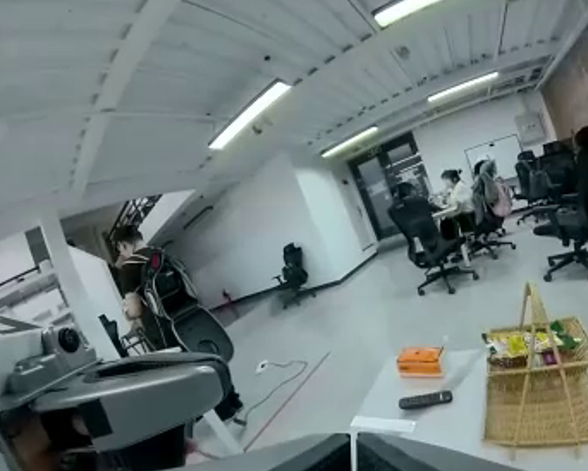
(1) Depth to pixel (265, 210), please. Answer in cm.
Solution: Approx. 545.1cm
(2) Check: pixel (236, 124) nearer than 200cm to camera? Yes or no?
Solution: No
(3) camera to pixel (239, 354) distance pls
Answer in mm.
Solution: Approx. 3151mm
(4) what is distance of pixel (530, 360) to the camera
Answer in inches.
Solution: Approx. 10.7in
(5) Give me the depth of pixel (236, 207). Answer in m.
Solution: Approx. 5.824m
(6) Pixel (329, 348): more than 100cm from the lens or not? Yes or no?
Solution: Yes
